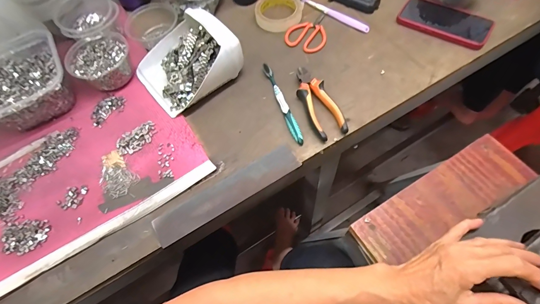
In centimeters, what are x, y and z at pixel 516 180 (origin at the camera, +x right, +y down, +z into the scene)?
(39.4, 4.6, 45.3)

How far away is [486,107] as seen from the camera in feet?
3.37

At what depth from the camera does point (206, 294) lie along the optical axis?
322 millimetres

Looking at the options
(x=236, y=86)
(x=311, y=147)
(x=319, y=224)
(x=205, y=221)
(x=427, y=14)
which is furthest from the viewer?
(x=319, y=224)

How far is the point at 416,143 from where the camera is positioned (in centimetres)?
112.3

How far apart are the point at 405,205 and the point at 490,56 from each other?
356 mm

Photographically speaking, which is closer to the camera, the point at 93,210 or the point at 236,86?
the point at 93,210

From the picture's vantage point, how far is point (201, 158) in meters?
0.48

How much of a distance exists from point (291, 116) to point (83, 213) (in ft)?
1.22

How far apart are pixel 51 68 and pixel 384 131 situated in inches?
46.79

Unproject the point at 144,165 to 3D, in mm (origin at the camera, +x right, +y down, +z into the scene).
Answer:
(-211, 24, 484)

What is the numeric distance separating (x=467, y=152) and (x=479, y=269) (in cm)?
27.5

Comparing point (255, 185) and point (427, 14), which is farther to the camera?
point (427, 14)

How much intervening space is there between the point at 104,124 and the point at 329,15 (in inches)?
19.63

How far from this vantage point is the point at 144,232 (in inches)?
17.22

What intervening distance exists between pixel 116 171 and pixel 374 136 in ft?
3.62

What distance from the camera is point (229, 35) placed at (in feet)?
1.66

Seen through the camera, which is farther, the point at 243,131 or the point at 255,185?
the point at 243,131

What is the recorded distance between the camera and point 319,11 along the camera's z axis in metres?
0.62

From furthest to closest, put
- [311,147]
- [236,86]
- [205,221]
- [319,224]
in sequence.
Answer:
[319,224], [236,86], [311,147], [205,221]

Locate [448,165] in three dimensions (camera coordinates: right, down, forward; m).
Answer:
(0.303, 0.024, 0.483)

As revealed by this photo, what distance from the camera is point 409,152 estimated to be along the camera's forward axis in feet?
3.72

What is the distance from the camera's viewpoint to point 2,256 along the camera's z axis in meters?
0.43
